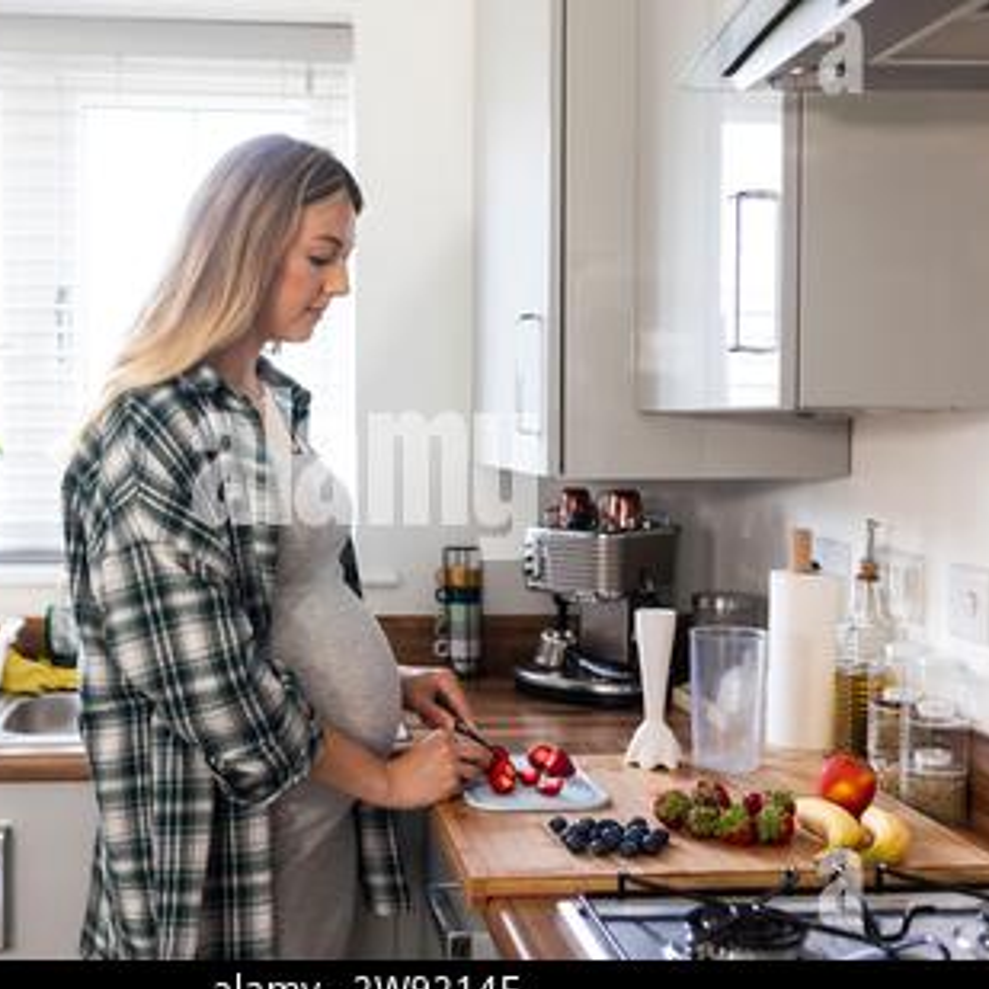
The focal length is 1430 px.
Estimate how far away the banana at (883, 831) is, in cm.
143.3
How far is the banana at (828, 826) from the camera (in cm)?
147.0
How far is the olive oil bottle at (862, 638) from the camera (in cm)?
184.4
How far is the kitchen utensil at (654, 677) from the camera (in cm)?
186.5
